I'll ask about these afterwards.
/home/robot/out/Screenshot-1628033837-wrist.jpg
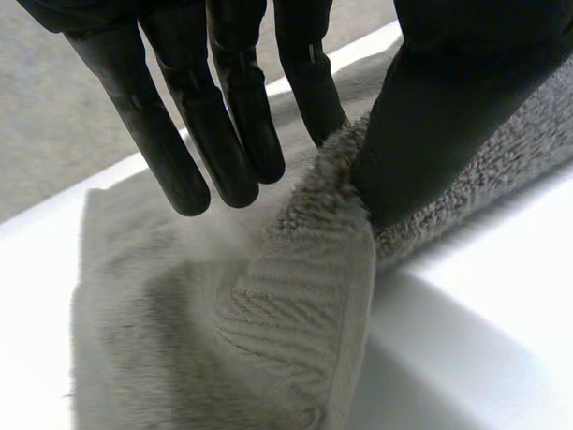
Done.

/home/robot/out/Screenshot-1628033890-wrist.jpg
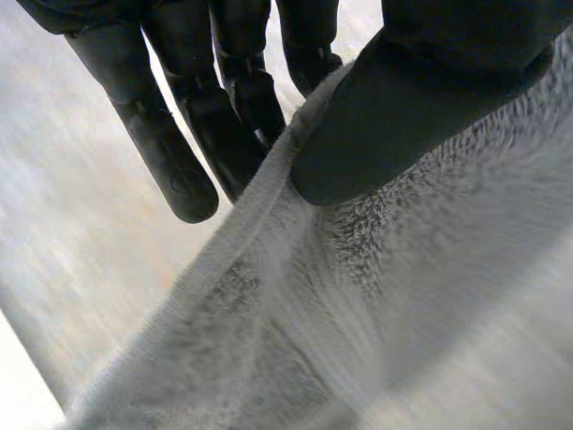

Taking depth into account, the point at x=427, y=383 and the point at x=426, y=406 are 1 inch apart.
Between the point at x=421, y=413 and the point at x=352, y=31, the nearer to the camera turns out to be the point at x=421, y=413.
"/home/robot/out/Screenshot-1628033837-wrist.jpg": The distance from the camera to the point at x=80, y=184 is 23 inches.
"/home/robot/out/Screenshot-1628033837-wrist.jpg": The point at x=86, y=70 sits 22 inches from the camera.
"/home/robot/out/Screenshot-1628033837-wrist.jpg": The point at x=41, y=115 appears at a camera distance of 22 inches.
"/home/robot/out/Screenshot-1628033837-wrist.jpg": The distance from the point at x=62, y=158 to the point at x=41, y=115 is 3 inches.
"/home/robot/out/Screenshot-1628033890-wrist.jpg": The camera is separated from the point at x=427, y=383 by 20 inches.
